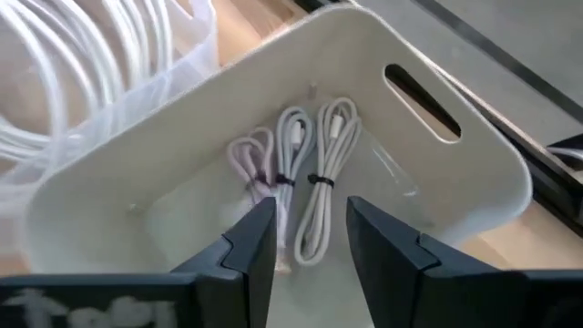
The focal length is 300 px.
The separation between the fingertips and the white bin @ [148, 181] measures four inches.
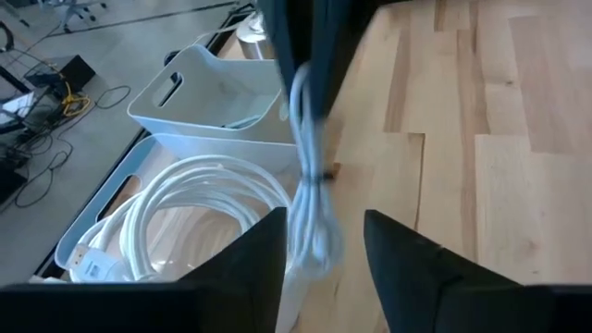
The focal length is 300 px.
The separation between the fingertips and the white bin @ [225, 104] measures fourteen inches.
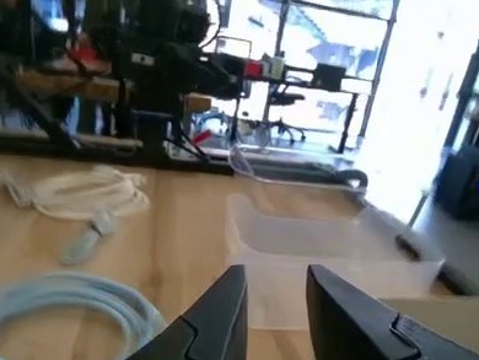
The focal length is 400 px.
The separation between the fingertips and the white bin @ [278, 245] measures fifteen inches.
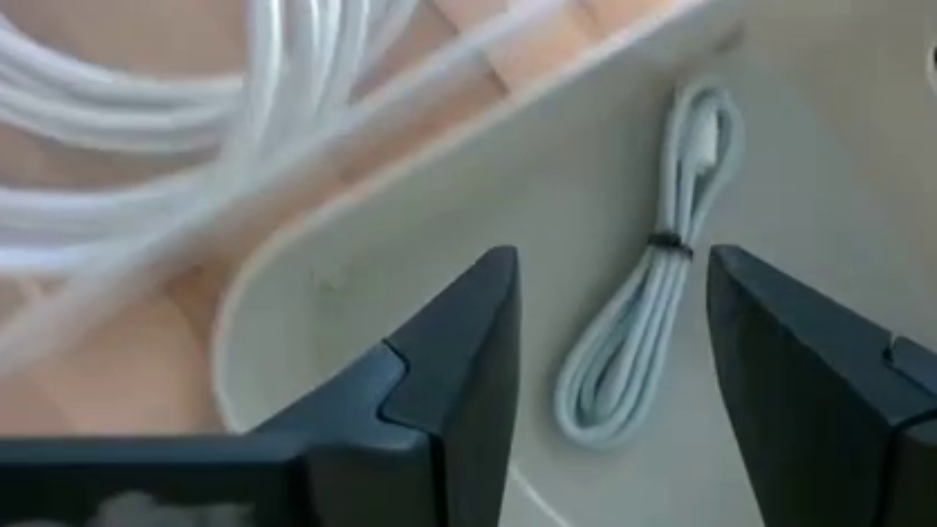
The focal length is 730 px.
The separation between the fingertips and the white bin @ [870, 200] measures six inches.
